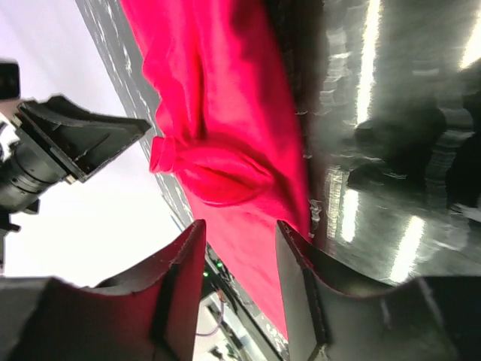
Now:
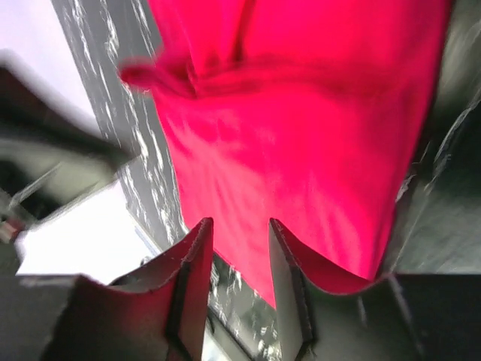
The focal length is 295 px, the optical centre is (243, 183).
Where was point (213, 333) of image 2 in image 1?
[236, 312]
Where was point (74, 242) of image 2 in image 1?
[119, 227]
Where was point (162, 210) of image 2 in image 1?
[185, 204]
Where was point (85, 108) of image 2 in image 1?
[120, 111]
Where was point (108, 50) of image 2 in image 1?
[128, 71]
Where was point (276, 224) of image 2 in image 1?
on the gripper
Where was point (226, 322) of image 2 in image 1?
[243, 304]
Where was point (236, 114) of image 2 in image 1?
hidden
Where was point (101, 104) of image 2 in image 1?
[131, 110]
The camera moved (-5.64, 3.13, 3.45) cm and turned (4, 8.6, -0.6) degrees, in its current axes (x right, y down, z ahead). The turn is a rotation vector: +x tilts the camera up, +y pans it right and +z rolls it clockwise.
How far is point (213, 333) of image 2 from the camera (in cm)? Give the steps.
Match in image 1: (236, 312)
Lens distortion: small
Without the rotation = (236, 312) rotated by (-4, -8.6, 0.6) degrees = (189, 339)
Parallax in x = 189 - 213 = -24 px
Pixels from centre = 189 - 243 = -54 px
Depth = (focal length · move right - pixels from centre · move ahead) / parallax = (295 · (-5.64) - (-54) · 3.45) / (-24) = (-1663.8 - (-186.3)) / (-24) = -1477.5 / (-24) = 61.6 cm
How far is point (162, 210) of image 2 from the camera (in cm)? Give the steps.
Match in image 1: (185, 204)
Lens distortion: small
Without the rotation = (185, 204) rotated by (-4, -8.6, 0.6) degrees = (136, 225)
Parallax in x = 136 - 162 = -26 px
Pixels from centre = 136 - 243 = -107 px
Depth = (focal length · move right - pixels from centre · move ahead) / parallax = (295 · (-5.64) - (-107) · 3.45) / (-26) = (-1663.8 - (-369.15)) / (-26) = -1294.65 / (-26) = 49.8 cm
